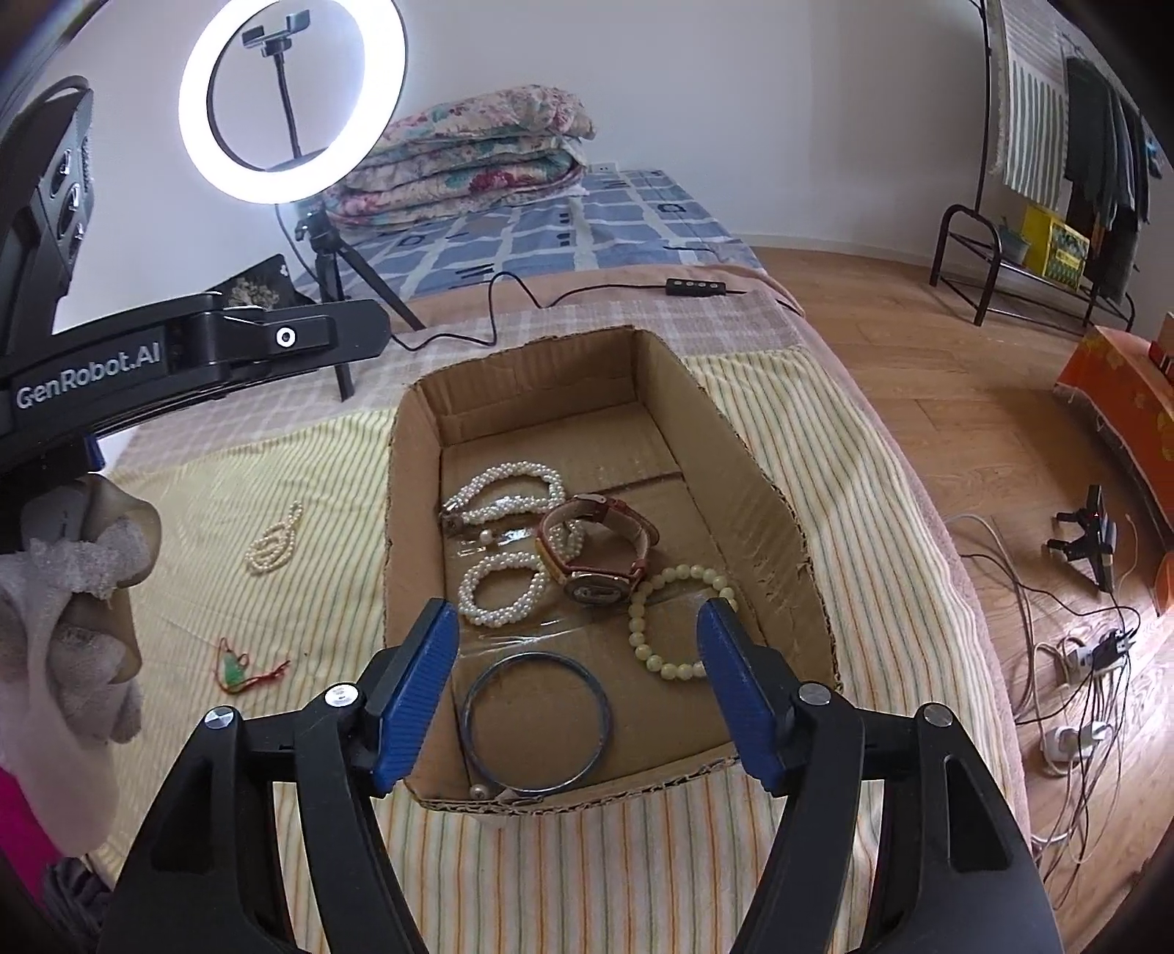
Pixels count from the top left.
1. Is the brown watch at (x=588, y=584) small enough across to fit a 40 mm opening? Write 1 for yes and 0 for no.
0
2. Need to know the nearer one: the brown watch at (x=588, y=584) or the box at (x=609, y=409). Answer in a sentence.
Comparing the brown watch at (x=588, y=584) and the box at (x=609, y=409), the smaller distance from the camera belongs to the brown watch.
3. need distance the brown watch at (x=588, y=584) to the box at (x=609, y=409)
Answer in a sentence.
The actual distance between the brown watch at (x=588, y=584) and the box at (x=609, y=409) is close to 153 mm.
